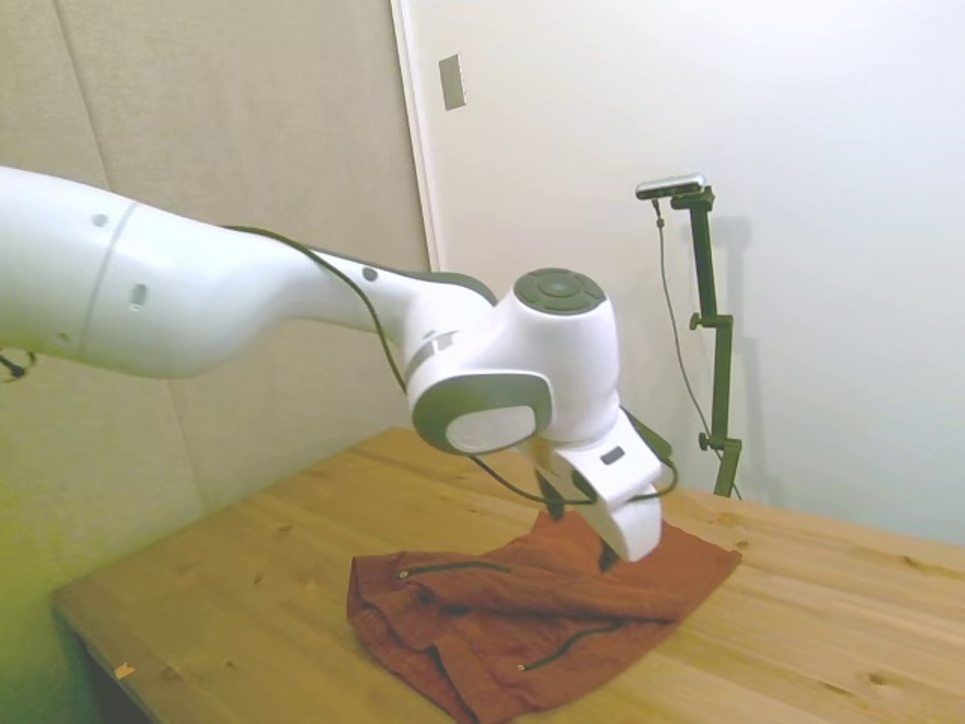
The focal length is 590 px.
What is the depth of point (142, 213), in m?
0.36
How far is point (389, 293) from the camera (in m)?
0.51
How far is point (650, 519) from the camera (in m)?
0.51
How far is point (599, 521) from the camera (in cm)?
55.5
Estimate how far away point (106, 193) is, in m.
0.37
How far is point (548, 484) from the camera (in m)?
0.66
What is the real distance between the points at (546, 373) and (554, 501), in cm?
27.0
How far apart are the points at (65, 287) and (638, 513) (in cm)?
43.9
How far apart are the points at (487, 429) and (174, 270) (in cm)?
23.8
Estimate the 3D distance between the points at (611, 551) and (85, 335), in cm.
48.4
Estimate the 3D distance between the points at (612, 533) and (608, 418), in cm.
11.5
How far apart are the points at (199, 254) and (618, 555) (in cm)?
48.9
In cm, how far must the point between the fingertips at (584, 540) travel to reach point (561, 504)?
4.7
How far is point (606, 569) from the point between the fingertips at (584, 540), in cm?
5.0
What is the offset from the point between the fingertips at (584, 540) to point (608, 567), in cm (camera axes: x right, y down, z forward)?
1.8, 1.5, -4.5
